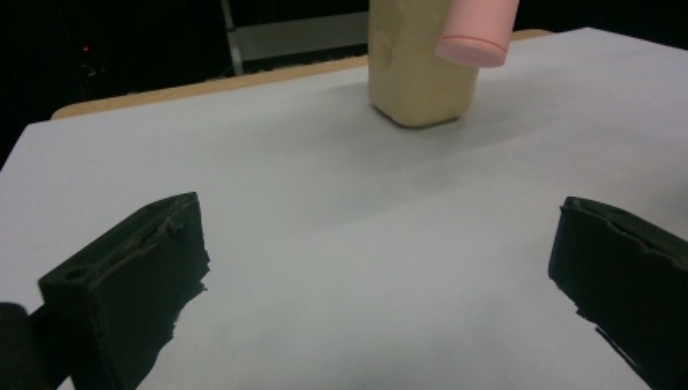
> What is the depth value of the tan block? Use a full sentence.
The range from the camera to the tan block is 284 mm.
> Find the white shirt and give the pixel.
I can't see the white shirt here.
